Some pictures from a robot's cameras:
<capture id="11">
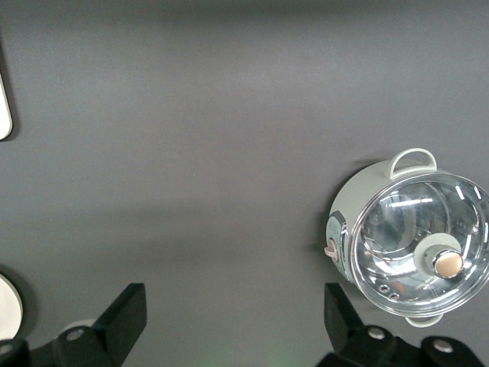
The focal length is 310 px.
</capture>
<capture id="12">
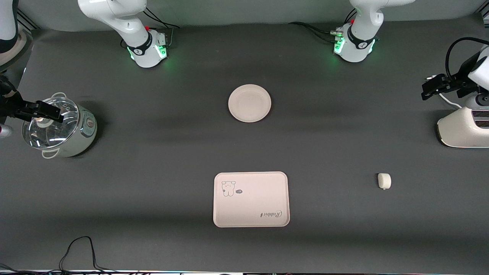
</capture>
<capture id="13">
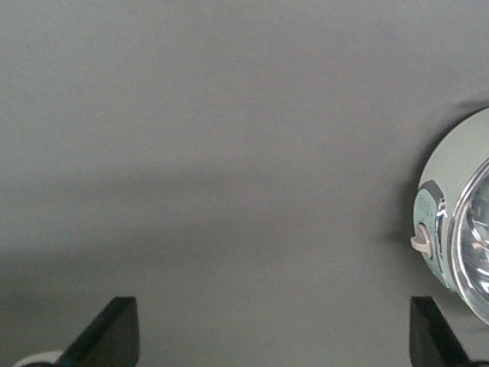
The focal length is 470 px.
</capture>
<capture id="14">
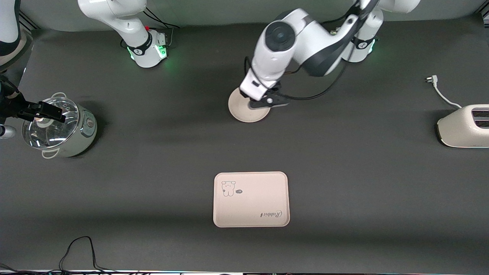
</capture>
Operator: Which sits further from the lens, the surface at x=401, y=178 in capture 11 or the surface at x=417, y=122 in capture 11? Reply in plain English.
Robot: Of the surface at x=417, y=122 in capture 11 and the surface at x=401, y=178 in capture 11, the more distant from the viewpoint is the surface at x=417, y=122 in capture 11.
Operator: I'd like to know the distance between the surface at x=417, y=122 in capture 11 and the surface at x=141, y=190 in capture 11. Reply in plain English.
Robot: The direct distance between the surface at x=417, y=122 in capture 11 and the surface at x=141, y=190 in capture 11 works out to 52.8cm.
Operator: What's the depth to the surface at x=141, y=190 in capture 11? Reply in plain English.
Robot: The distance between the lens and the surface at x=141, y=190 in capture 11 is 57.9cm.
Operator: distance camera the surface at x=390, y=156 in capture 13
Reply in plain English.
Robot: Seen from the camera, the surface at x=390, y=156 in capture 13 lies at a depth of 56.0cm.
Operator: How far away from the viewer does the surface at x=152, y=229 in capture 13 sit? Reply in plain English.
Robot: The z-distance from the camera to the surface at x=152, y=229 in capture 13 is 61.7cm.
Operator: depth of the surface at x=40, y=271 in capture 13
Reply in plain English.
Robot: The distance between the camera and the surface at x=40, y=271 in capture 13 comes out to 64.9cm.
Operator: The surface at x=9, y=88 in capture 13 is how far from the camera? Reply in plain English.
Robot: The distance between the camera and the surface at x=9, y=88 in capture 13 comes out to 57.3cm.
